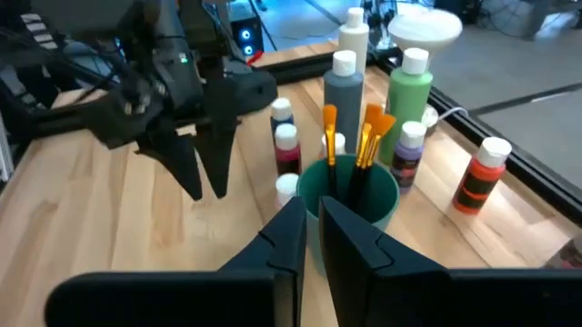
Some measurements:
Input: On which side of the brush near (330, 110) does the gripper appear in the picture, right or left?
(A) right
(B) left
Output: (B) left
Input: Should the green cup near (380, 194) go down or up in the frame in order to reach the brush near (330, 110)?
(A) down
(B) up
Output: (B) up
Input: if the gripper shifts left, is it moving away from the green cup near (380, 194)?
(A) Yes
(B) No
Output: (A) Yes
